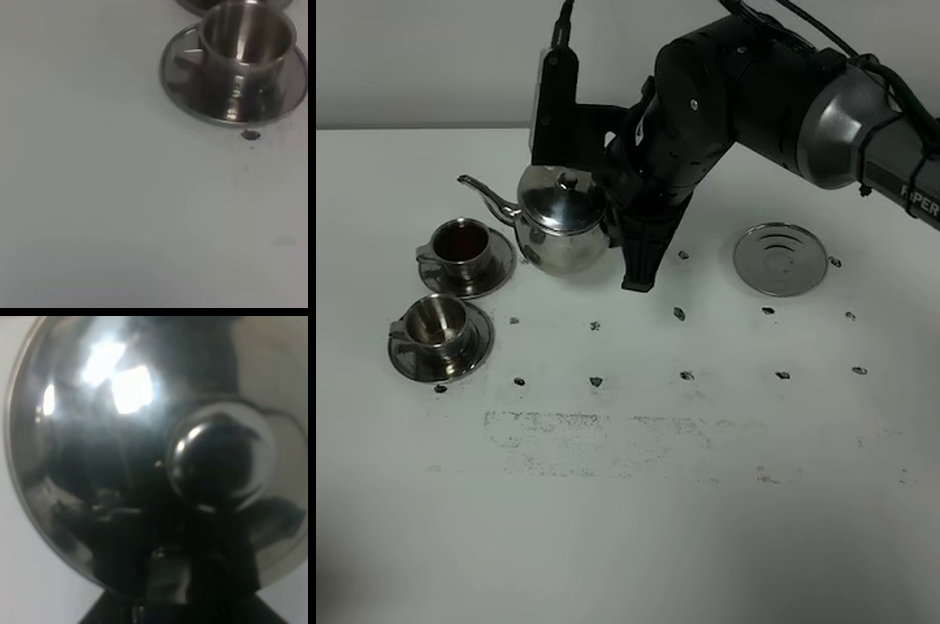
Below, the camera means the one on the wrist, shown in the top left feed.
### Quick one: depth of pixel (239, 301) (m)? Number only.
0.393

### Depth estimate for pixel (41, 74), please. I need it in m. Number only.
0.482

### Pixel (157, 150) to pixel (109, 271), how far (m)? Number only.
0.089

